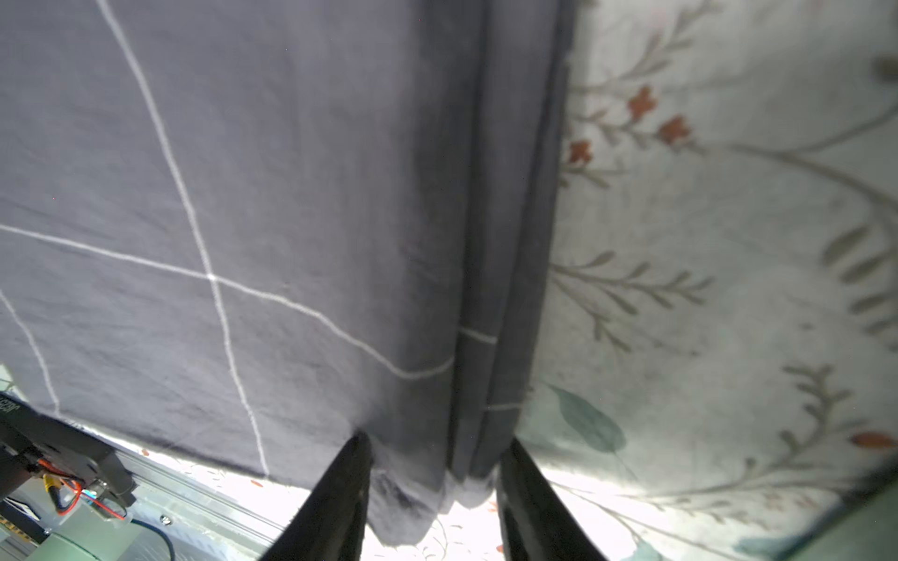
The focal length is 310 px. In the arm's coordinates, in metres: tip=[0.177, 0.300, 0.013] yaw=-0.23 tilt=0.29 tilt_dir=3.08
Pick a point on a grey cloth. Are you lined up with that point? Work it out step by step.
Grey cloth: pixel (278, 172)
Spot straight below the gripper: (439, 454)
Error right in the image: about -0.030 m
Error up in the image: about 0.077 m
Image right, in the arm's axes = (cos(yaw), sin(yaw)) = (cos(-0.23), sin(-0.23)) = (0.974, -0.228)
Image up, in the arm's axes = (-sin(yaw), cos(yaw)) = (0.228, 0.974)
Move = error right * image right + error up * image up = -0.030 * (0.974, -0.228) + 0.077 * (0.228, 0.974) = (-0.012, 0.082) m
New position = tip + move = (0.177, 0.300) + (-0.012, 0.082) = (0.165, 0.382) m
Distance to move = sqrt((-0.012)^2 + 0.082^2) = 0.083 m
Lined up (within 0.02 m)? 0.083 >= 0.02, so no
